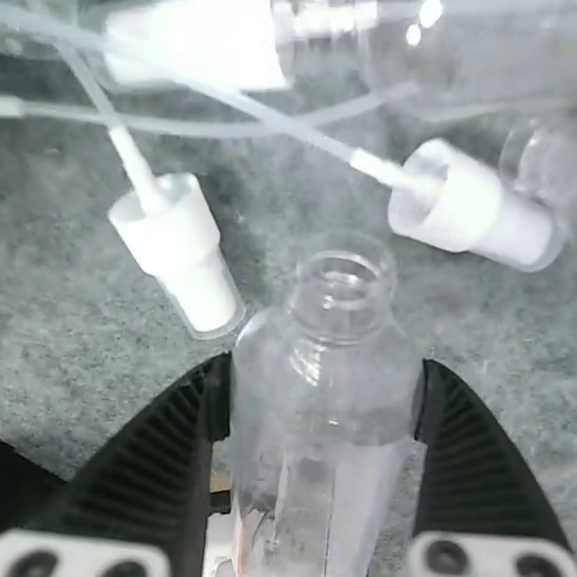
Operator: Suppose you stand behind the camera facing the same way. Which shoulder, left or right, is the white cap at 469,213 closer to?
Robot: Right
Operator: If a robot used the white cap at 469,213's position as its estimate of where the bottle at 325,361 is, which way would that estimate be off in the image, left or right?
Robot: Right
